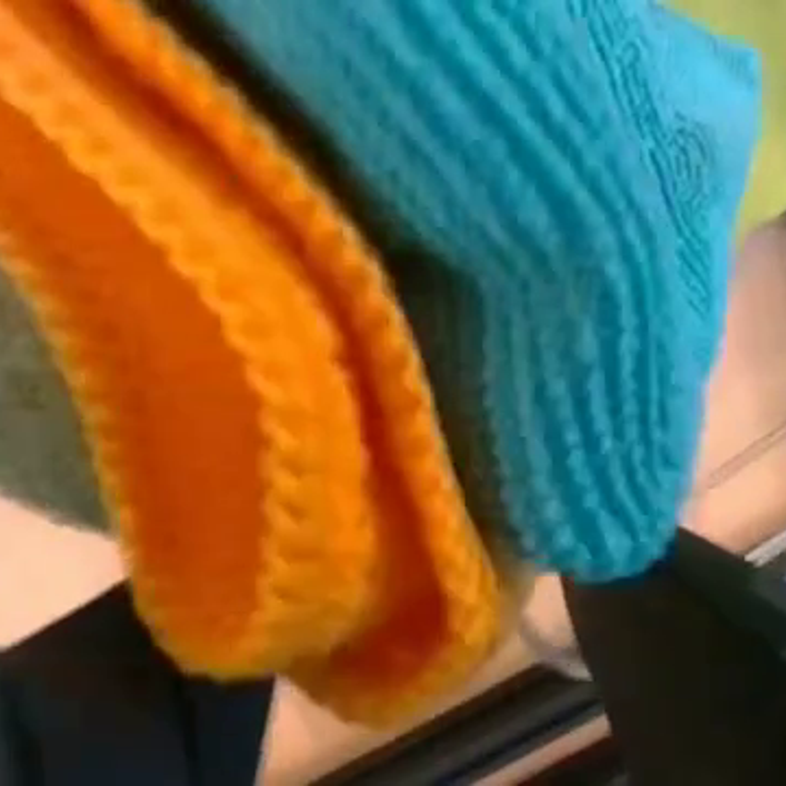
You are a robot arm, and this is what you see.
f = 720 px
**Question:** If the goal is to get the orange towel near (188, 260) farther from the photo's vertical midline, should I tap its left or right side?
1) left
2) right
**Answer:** 2) right

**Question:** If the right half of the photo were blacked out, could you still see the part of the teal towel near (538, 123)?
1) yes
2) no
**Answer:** 2) no

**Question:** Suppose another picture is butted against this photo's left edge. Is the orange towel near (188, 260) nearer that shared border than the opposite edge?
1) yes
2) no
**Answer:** 1) yes

